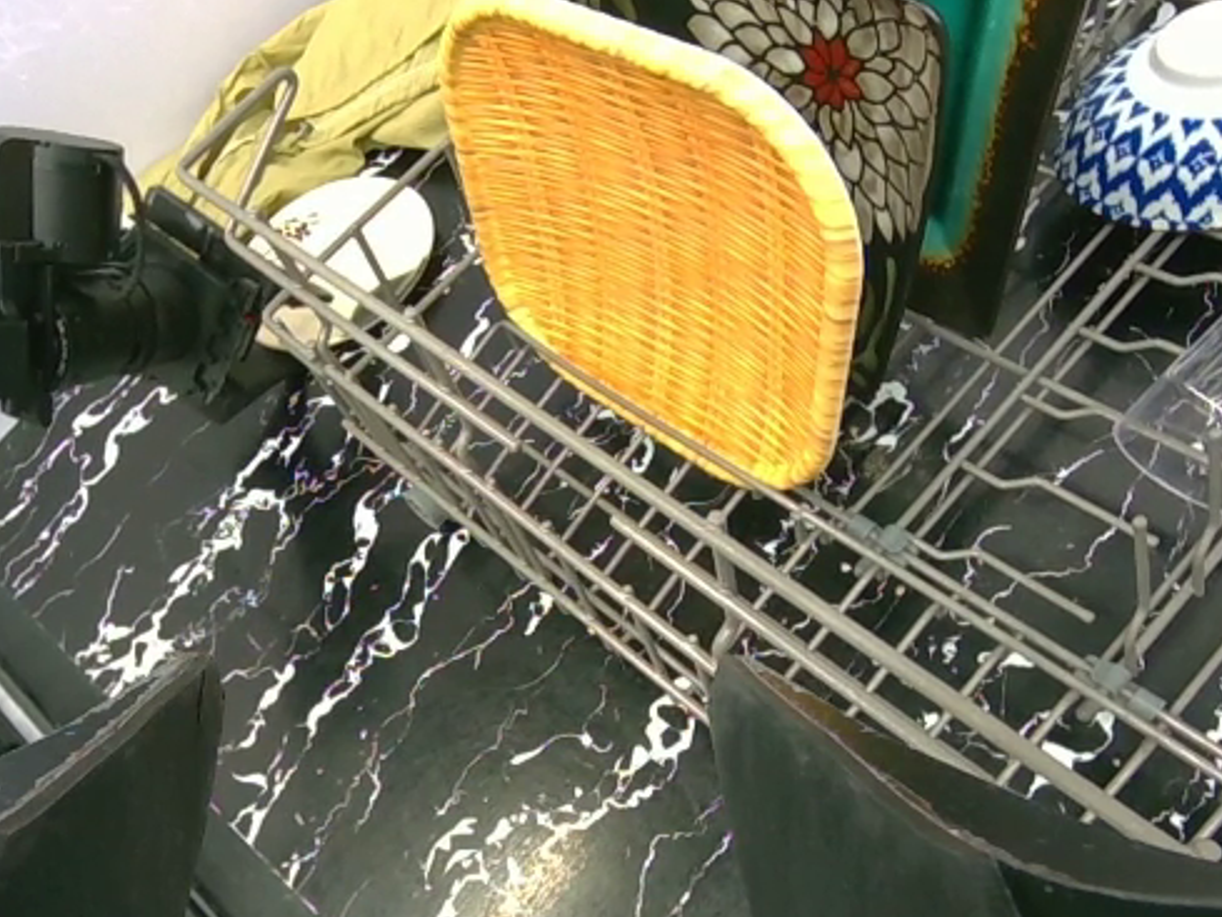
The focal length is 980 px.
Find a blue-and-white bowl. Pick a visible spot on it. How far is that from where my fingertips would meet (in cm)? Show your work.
Where the fingertips would meet: at (463, 678), depth ≈ 14.9 cm
Blue-and-white bowl: at (1160, 151), depth ≈ 43.5 cm
Ahead = object depth - fingertip depth = 43.5 - 14.9 = 28.6 cm
Right of the fingertips ≈ 31.1 cm
Down from the fingertips ≈ -19.9 cm
Distance = √(ahead² + right² + down²) = √(28.6² + 31.1² + (-19.9)²) = 46.7 cm
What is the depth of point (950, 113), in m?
0.388
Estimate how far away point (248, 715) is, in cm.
54.8
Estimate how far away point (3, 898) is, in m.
0.081
